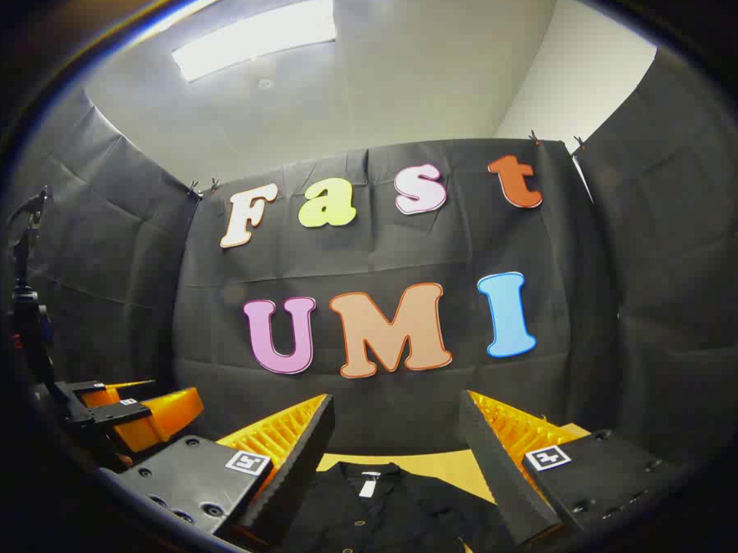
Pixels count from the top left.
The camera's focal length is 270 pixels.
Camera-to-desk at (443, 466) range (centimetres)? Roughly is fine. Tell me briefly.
Looks like 57 cm.

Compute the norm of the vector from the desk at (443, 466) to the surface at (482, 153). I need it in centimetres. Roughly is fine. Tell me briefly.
Looks like 137 cm.

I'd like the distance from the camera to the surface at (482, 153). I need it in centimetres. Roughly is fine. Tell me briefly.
Close to 102 cm.

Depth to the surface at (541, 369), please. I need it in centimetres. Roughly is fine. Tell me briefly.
Close to 68 cm.

